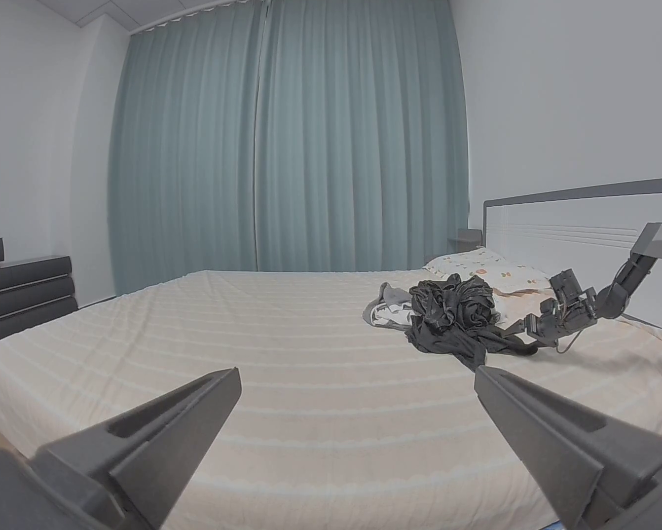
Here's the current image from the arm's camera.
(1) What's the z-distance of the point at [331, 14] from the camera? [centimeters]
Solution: approximately 163 centimeters
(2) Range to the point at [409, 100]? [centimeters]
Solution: approximately 172 centimeters
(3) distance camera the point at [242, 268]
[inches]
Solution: approximately 81 inches
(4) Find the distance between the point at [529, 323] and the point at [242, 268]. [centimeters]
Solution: approximately 196 centimeters
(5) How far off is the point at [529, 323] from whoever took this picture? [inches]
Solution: approximately 19 inches
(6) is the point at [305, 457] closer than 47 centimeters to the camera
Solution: yes
